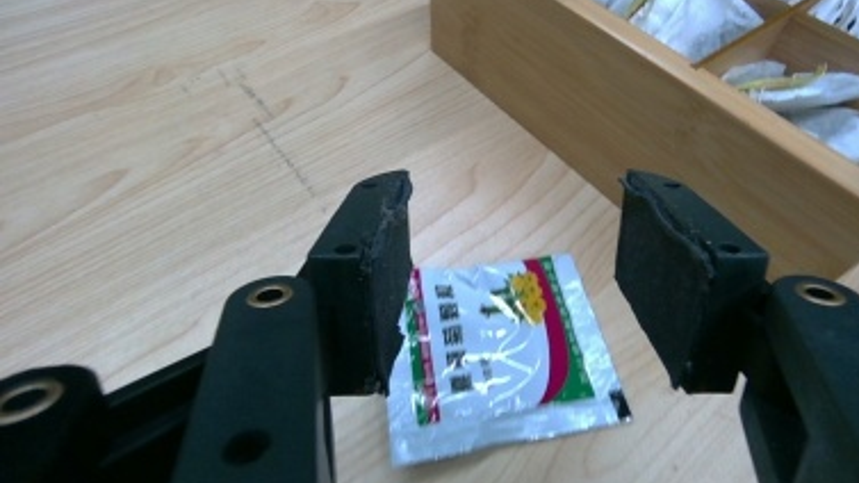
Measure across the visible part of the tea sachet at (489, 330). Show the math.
Physical size ≈ 6.5 cm
Edges: (476, 265), (511, 441)
Apparent size = √((511 - 476)² + (441 - 265)²) = 179 px
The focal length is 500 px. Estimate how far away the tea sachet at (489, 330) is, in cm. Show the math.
Depth = focal length × physical size / apparent size = 500 × 6.5 / 179 = 18.2 cm
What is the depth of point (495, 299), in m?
0.19
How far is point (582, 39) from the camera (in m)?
0.20
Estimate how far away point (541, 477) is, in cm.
16.2
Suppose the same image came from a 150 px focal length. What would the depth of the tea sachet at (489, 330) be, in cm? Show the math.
Depth = focal length × physical size / apparent size = 150 × 6.5 / 179 = 5.4 cm
